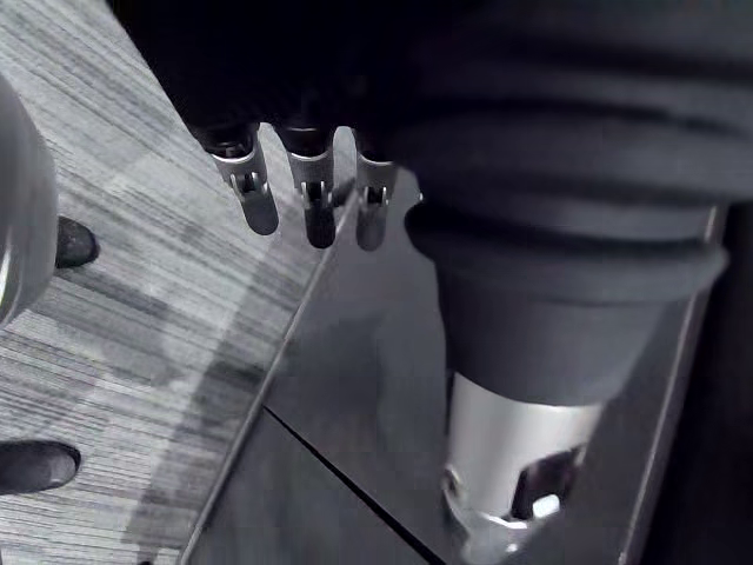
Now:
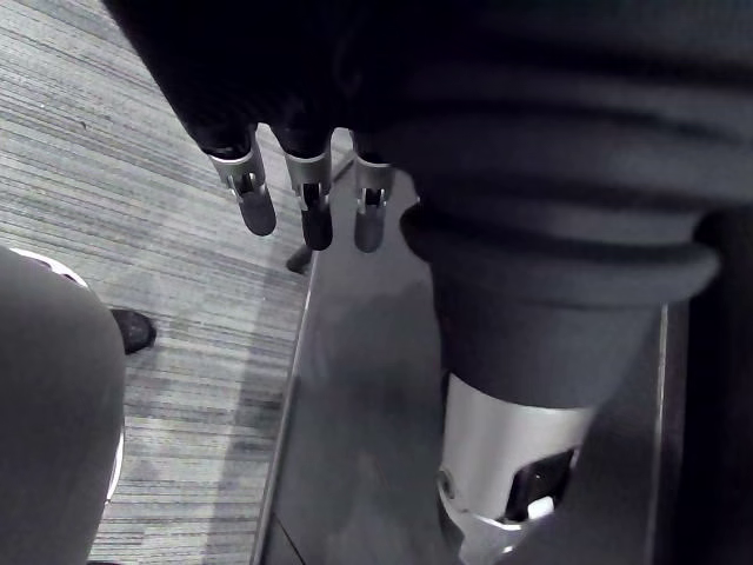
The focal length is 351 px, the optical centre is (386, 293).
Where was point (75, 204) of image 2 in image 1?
[125, 81]
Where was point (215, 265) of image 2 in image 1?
hidden
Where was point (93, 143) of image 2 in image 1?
hidden
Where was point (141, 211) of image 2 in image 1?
hidden
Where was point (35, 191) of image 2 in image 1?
[91, 56]
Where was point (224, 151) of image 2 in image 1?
on the gripper
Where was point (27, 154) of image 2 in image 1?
[93, 18]
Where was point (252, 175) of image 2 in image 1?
on the gripper
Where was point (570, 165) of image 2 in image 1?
on the gripper
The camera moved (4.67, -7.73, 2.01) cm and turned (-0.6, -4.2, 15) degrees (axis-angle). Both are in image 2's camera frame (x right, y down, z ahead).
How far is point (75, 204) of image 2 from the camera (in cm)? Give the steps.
Same point in image 1: (125, 81)
Lens distortion: small
With the camera's turn undone = (125, 81) rotated by (0.6, 4.2, -15) degrees = (118, 156)
Disparity in y = 156 − 204 = -48 px
Pixels from centre = 156 − 293 = -137 px
Depth = (focal length × move down − pixels from centre × move ahead) ÷ disparity = (351 × (-7.73) − (-137) × 2.01) ÷ (-48) = (-2713.23 − (-275.37)) ÷ (-48) = -2437.86 ÷ (-48) = 50.8 cm
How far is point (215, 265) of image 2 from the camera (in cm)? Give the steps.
Same point in image 1: hidden, so can't triangulate
Depth by eye ≈ 59.7 cm
